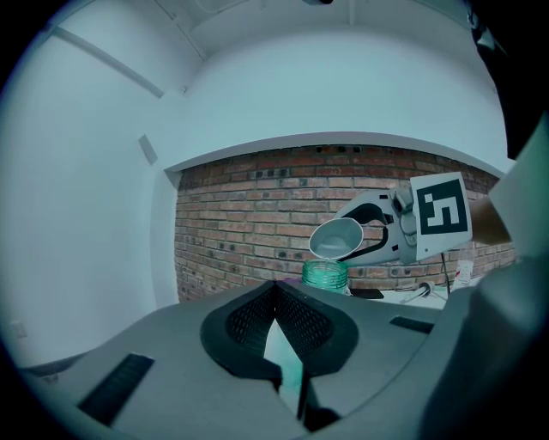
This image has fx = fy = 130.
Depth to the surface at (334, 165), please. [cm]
55.8 centimetres
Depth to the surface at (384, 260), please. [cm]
14.0 centimetres
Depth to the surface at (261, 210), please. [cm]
65.1 centimetres
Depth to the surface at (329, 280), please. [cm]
14.1 centimetres
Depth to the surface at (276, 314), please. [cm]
9.6 centimetres
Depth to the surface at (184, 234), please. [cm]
82.3 centimetres
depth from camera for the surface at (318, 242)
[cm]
19.8 centimetres
